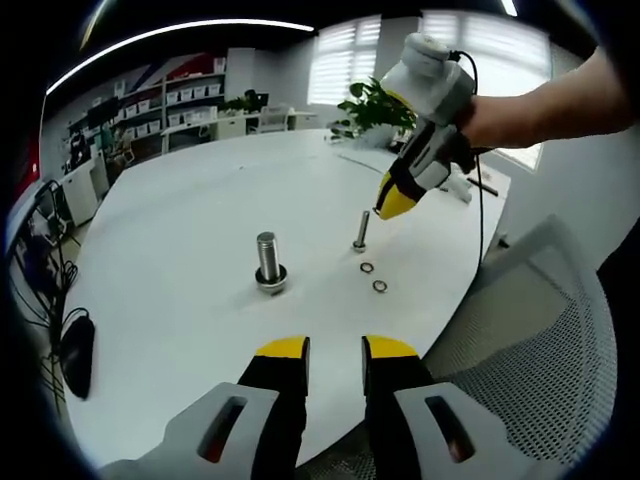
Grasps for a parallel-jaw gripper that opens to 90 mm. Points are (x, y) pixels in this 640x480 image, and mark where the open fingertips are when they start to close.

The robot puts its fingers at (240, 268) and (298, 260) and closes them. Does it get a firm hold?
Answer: Yes

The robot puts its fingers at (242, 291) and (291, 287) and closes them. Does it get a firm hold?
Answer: No

